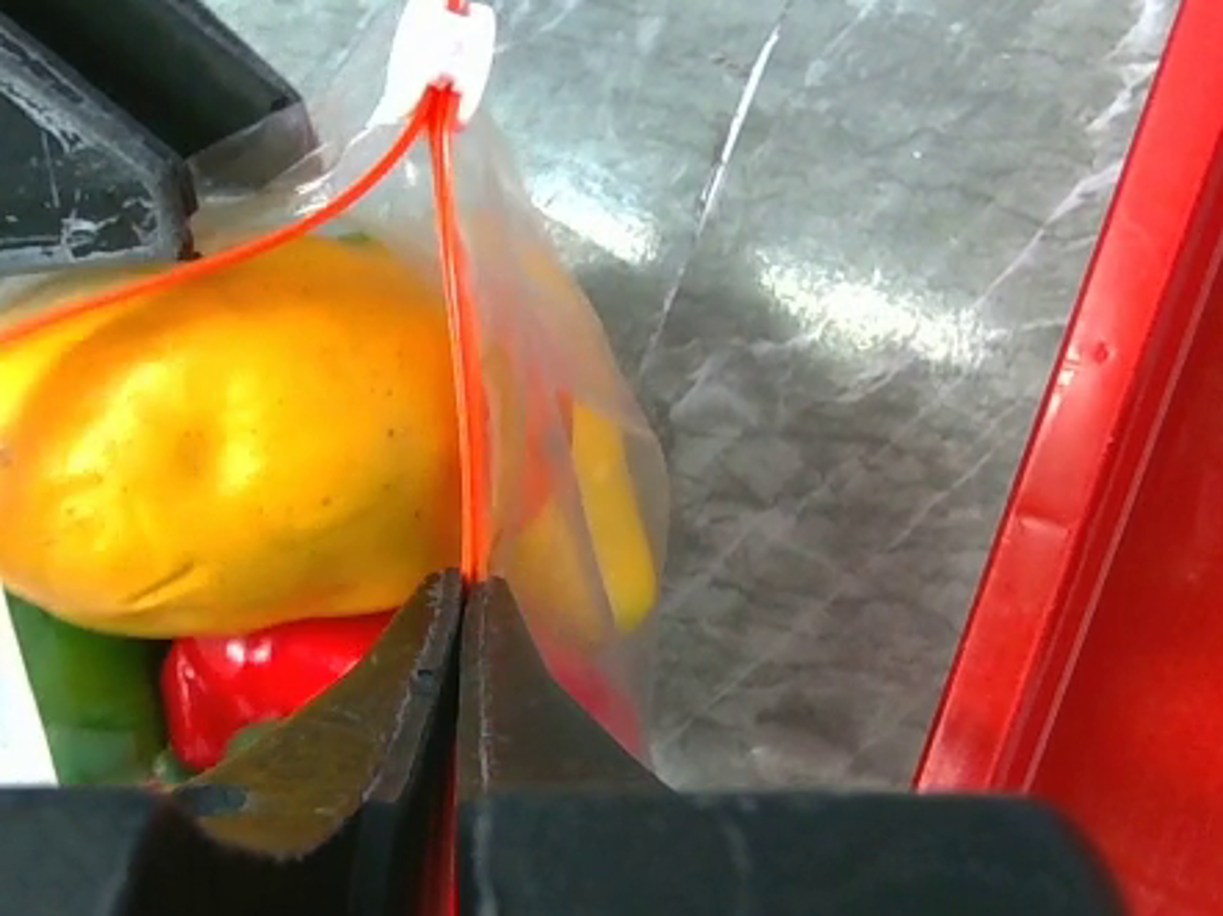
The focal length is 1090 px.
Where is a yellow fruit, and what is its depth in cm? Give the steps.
Location: (219, 452)
Edge pixels: (168, 292), (218, 632)
Size in the image = √((218 - 168)² + (632 - 292)²) = 344 px
Real size ≈ 5.0 cm
Distance = focal length · real size / size in the image = 1090 · 5.0 / 344 = 15.8 cm
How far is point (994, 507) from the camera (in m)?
0.28
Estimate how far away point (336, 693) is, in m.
0.10
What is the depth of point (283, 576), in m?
0.16
